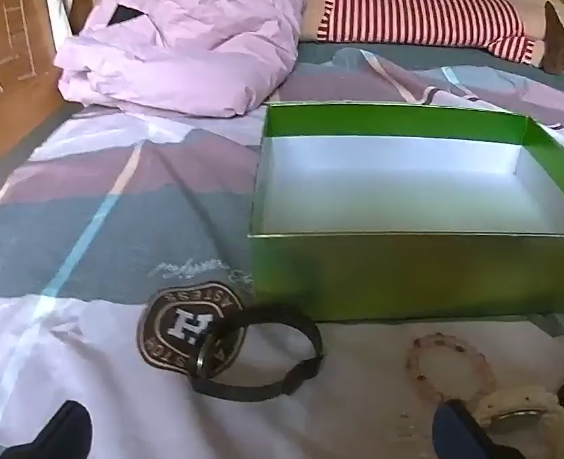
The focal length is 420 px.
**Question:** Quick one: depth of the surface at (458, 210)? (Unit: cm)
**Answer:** around 35.8 centimeters

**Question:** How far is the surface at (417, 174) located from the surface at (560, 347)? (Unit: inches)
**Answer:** around 9.0 inches

